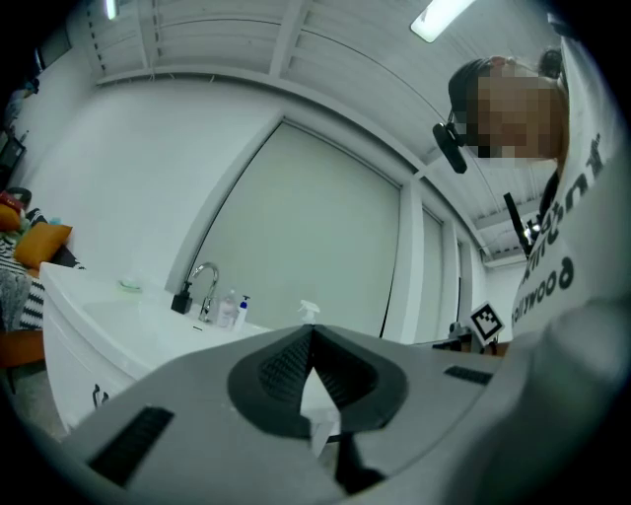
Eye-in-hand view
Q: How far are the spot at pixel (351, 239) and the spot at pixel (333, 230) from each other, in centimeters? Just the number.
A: 17.5
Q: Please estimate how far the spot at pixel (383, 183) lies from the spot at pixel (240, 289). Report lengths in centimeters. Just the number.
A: 175.7
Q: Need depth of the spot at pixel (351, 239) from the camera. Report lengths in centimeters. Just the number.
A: 121.1
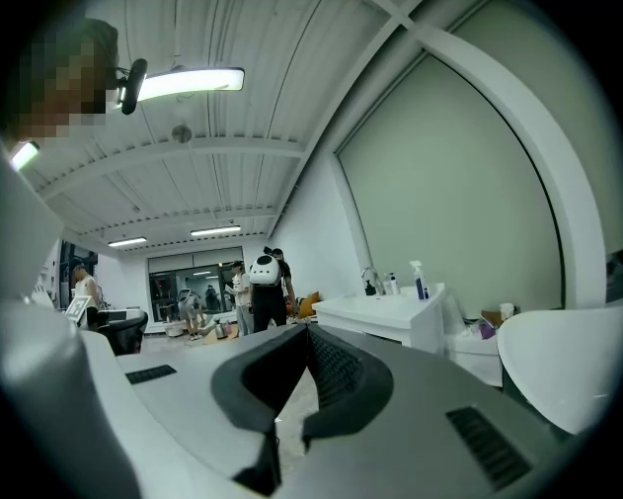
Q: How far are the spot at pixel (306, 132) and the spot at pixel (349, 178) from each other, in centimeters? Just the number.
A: 87.8
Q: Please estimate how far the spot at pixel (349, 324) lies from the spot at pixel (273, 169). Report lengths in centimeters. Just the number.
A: 248.7
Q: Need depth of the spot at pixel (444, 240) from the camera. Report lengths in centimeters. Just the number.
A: 88.0
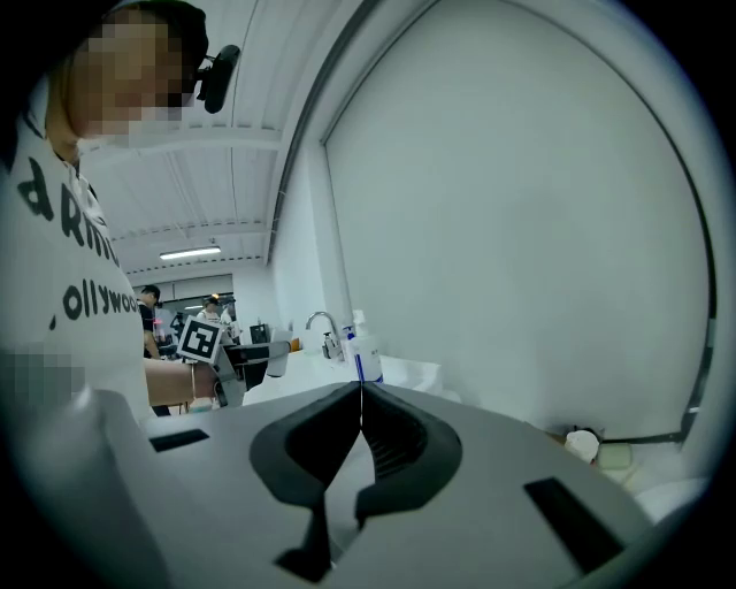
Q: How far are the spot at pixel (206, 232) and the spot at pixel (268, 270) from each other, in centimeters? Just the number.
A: 206.7
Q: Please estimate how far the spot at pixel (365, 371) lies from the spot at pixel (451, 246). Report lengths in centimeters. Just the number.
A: 49.5
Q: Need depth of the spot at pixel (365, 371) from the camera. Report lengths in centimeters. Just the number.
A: 37.8
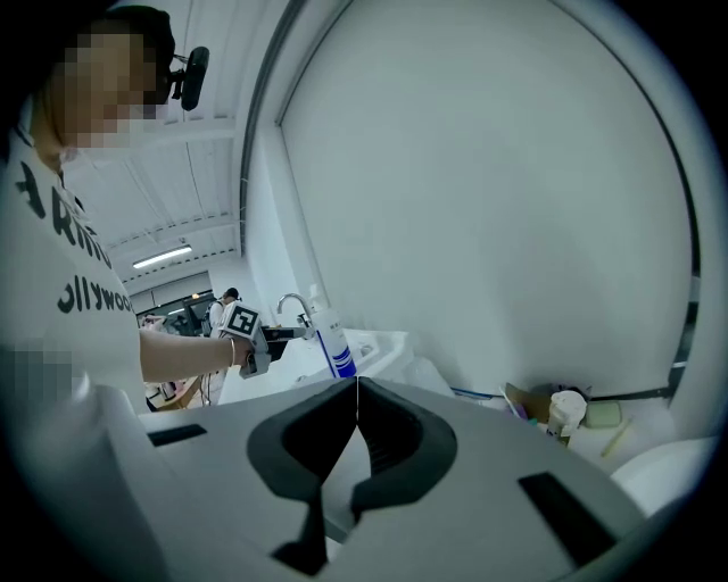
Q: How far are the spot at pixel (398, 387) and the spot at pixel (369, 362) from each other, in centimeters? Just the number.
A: 40.0
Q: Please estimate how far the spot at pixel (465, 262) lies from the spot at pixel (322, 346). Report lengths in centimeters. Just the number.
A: 45.3
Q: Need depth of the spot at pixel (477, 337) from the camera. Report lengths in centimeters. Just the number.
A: 47.7
